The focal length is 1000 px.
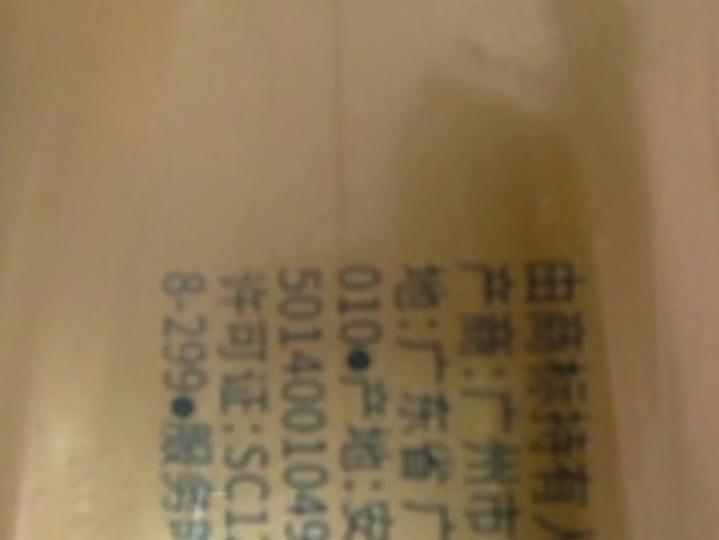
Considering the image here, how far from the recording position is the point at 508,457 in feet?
0.17

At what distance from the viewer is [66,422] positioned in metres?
0.06

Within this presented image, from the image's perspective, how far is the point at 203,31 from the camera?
59 millimetres

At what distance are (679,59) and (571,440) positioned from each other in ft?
0.07

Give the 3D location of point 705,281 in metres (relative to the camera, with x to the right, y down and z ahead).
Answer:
(0.019, 0.001, 0.054)

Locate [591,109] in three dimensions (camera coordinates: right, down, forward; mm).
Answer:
(13, -9, 56)

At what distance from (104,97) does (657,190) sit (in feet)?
0.10

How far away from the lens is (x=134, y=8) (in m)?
0.06

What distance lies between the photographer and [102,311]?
0.184 feet

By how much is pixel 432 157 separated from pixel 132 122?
0.68 inches

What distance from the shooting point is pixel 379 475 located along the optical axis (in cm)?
5.4

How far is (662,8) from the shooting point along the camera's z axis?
2.24 inches

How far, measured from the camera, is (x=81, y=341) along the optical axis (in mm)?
56

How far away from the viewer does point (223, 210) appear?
5.7cm

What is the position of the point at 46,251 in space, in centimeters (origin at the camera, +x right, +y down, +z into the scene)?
(-1.8, -0.1, 5.7)

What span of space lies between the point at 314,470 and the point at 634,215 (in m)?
0.02
